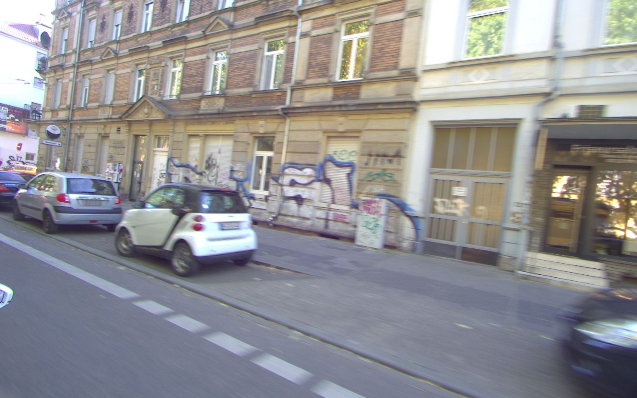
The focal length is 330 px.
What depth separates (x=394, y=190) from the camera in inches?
389

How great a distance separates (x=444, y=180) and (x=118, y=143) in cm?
1783

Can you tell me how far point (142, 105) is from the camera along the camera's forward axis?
17.1 metres

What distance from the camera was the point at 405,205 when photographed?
9.91 meters

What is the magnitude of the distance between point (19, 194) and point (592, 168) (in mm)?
15198

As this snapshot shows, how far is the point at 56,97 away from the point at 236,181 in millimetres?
19236

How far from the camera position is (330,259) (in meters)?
7.74

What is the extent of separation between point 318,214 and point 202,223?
6147 millimetres

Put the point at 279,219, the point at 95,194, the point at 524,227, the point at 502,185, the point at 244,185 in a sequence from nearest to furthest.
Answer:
the point at 524,227 < the point at 502,185 < the point at 95,194 < the point at 279,219 < the point at 244,185

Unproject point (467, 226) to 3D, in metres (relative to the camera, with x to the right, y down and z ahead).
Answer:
(4.12, 0.50, 9.15)

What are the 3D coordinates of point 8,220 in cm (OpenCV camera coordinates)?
(-915, 34, 960)

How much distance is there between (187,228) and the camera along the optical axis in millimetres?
5599

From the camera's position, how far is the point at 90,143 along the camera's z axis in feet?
67.1

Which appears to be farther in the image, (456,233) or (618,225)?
(618,225)

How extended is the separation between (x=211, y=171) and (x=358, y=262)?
969 centimetres

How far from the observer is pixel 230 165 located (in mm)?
14357

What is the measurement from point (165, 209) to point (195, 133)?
10.4m

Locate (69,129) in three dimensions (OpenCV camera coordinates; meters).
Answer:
(-16.67, -5.06, 21.82)

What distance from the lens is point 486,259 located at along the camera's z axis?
29.1 ft

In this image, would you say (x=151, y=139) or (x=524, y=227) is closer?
(x=524, y=227)

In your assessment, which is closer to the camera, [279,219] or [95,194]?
[95,194]

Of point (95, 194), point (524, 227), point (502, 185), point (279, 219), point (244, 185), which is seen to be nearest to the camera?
point (524, 227)

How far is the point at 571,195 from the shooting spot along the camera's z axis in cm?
1202
